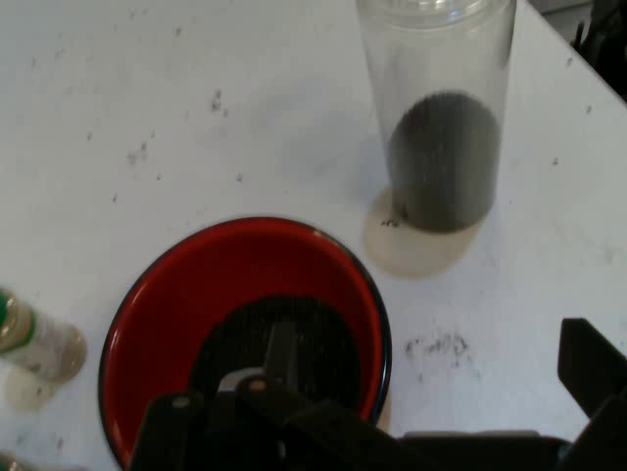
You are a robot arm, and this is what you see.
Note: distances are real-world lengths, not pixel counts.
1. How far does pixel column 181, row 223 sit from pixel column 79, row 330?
10.0 cm
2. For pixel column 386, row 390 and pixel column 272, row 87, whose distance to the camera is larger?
pixel column 272, row 87
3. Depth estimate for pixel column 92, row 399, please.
38.6 cm
